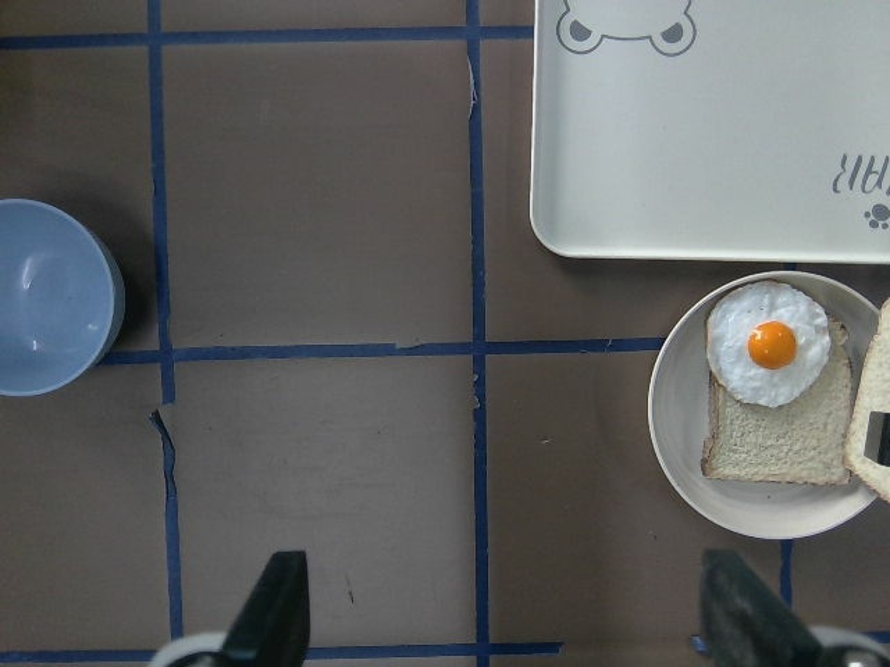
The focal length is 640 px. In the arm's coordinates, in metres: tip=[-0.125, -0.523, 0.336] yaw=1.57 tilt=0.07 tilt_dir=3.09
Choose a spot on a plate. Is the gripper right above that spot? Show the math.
Plate: pixel (768, 510)
Spot straight below the gripper: (463, 392)
Error right in the image: about 0.233 m
Error up in the image: about -0.093 m
Image right, in the arm's axes = (cos(yaw), sin(yaw)) = (cos(1.57), sin(1.57)) = (0.001, 1.000)
Image up, in the arm's axes = (-sin(yaw), cos(yaw)) = (-1.000, 0.001)
Move = error right * image right + error up * image up = 0.233 * (0.001, 1.000) + (-0.093) * (-1.000, 0.001) = (0.093, 0.233) m
New position = tip + move = (-0.125, -0.523) + (0.093, 0.233) = (-0.032, -0.290) m
Length of the move = sqrt(0.093^2 + 0.233^2) = 0.251 m
Lined up (within 0.02 m)? 0.251 >= 0.02, so no
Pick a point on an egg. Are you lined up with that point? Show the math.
Egg: pixel (768, 330)
Spot straight below the gripper: (463, 392)
Error right in the image: about 0.219 m
Error up in the image: about 0.047 m
Image right, in the arm's axes = (cos(yaw), sin(yaw)) = (cos(1.57), sin(1.57)) = (0.001, 1.000)
Image up, in the arm's axes = (-sin(yaw), cos(yaw)) = (-1.000, 0.001)
Move = error right * image right + error up * image up = 0.219 * (0.001, 1.000) + 0.047 * (-1.000, 0.001) = (-0.047, 0.219) m
New position = tip + move = (-0.125, -0.523) + (-0.047, 0.219) = (-0.172, -0.304) m
Length of the move = sqrt((-0.047)^2 + 0.219^2) = 0.224 m
Lined up (within 0.02 m)? 0.224 >= 0.02, so no
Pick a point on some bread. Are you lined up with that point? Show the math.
Bread: pixel (793, 441)
Spot straight below the gripper: (463, 392)
Error right in the image: about 0.246 m
Error up in the image: about -0.037 m
Image right, in the arm's axes = (cos(yaw), sin(yaw)) = (cos(1.57), sin(1.57)) = (0.001, 1.000)
Image up, in the arm's axes = (-sin(yaw), cos(yaw)) = (-1.000, 0.001)
Move = error right * image right + error up * image up = 0.246 * (0.001, 1.000) + (-0.037) * (-1.000, 0.001) = (0.037, 0.246) m
New position = tip + move = (-0.125, -0.523) + (0.037, 0.246) = (-0.088, -0.277) m
Length of the move = sqrt(0.037^2 + 0.246^2) = 0.249 m
Lined up (within 0.02 m)? 0.249 >= 0.02, so no
